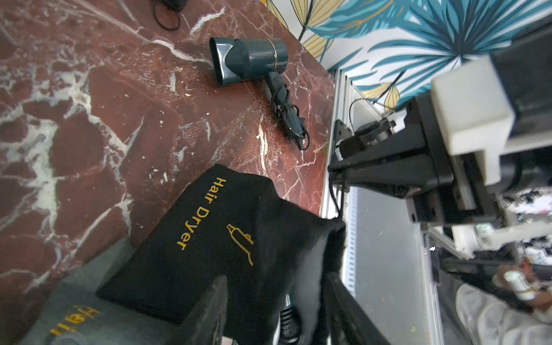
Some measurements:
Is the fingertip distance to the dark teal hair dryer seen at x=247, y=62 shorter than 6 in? no
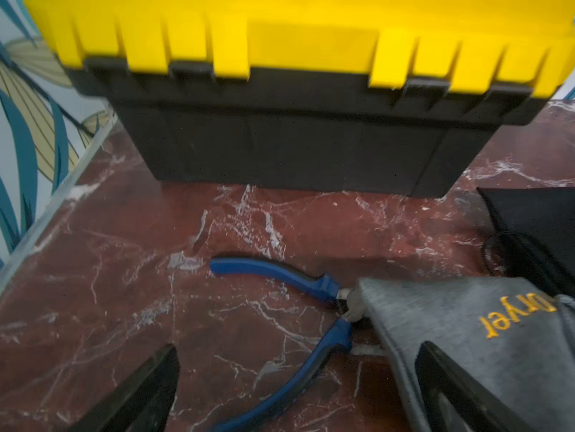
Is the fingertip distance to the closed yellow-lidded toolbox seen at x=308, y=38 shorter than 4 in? no
